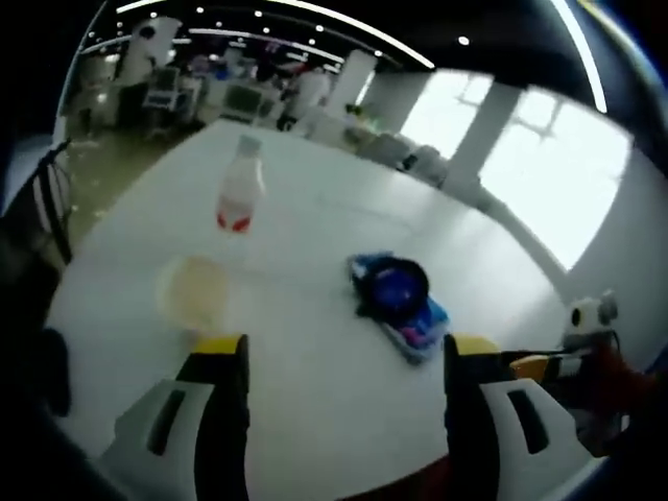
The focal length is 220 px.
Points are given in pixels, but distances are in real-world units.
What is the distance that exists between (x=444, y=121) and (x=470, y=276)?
3.496 metres

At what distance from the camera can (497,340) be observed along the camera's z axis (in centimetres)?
37.6

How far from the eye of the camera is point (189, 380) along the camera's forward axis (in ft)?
0.198

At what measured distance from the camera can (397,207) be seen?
72.1 centimetres

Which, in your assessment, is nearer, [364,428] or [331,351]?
[364,428]

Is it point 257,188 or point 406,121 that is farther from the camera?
point 406,121

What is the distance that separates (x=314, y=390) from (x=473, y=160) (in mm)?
3174

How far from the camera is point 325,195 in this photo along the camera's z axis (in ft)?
1.850

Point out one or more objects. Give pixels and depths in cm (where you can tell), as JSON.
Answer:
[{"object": "packet", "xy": [418, 326], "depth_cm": 29.0}, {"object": "bottle", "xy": [239, 186], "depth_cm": 20.9}, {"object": "cable coil", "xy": [398, 289]}, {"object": "cup", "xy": [195, 293], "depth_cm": 14.6}, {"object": "table", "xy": [313, 397], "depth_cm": 19.0}]

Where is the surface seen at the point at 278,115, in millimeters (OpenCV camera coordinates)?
(-688, -1389, 2011)

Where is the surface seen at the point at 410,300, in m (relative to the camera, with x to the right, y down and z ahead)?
(0.101, 0.081, 0.313)

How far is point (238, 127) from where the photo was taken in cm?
77.9

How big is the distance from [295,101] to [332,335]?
2388 mm

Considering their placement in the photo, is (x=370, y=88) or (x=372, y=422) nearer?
(x=372, y=422)

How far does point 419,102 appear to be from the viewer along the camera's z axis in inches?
138.81

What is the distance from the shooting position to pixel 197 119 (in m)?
2.571

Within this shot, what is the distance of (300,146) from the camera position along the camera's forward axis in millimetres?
851

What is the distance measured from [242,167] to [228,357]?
187 mm
